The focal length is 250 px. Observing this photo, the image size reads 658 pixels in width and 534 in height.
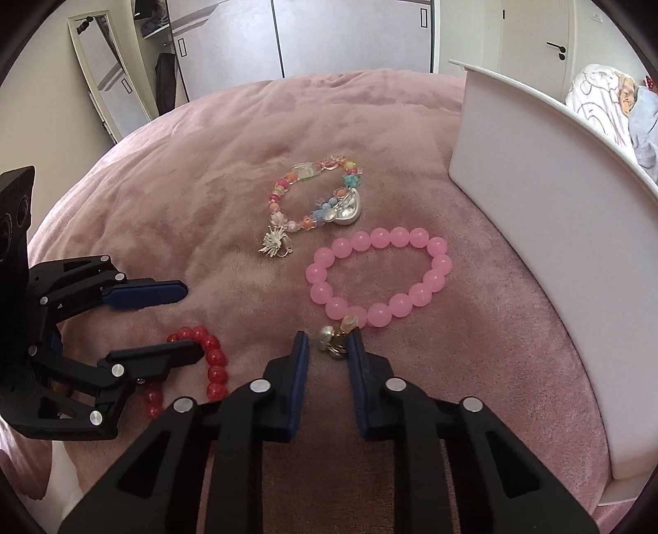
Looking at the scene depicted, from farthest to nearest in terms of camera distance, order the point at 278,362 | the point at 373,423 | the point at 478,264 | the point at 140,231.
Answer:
1. the point at 140,231
2. the point at 478,264
3. the point at 278,362
4. the point at 373,423

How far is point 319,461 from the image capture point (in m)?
0.082

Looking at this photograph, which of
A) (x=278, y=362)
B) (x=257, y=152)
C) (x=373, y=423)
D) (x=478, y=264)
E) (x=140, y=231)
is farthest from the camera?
(x=257, y=152)

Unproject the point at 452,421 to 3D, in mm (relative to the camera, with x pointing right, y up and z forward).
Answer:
(39, -47, 63)

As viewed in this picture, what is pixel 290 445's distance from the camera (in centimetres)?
8.7

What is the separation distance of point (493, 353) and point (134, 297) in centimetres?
20.4

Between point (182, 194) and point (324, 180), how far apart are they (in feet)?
0.400

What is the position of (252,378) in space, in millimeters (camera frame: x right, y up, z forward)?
(-35, -48, 106)

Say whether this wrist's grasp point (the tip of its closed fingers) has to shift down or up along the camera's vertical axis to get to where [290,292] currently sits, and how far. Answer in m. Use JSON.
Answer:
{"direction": "up", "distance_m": 0.026}

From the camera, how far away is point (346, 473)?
7.8 centimetres

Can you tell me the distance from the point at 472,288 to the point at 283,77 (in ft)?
5.303

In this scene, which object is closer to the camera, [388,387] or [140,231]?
[388,387]

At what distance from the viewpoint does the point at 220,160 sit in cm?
21.3

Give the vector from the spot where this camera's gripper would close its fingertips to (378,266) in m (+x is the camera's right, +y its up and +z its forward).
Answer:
(0.027, 0.040, 0.009)

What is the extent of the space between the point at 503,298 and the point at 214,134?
0.330m

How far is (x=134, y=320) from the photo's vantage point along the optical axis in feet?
0.403

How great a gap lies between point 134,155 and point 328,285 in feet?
1.179

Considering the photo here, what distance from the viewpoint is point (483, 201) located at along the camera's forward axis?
15.1 centimetres

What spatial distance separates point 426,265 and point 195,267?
0.460 feet

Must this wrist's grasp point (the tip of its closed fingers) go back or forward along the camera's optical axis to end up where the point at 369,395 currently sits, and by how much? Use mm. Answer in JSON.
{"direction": "back", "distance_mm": 54}

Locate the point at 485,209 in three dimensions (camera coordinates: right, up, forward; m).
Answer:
(0.113, 0.046, 0.153)

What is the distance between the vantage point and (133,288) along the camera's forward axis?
12.2cm

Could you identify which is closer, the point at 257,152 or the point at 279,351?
the point at 279,351

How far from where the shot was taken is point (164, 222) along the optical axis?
16.6 centimetres

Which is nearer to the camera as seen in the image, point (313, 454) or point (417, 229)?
point (313, 454)

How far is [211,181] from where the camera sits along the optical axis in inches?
7.56

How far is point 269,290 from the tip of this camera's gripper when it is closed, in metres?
0.043
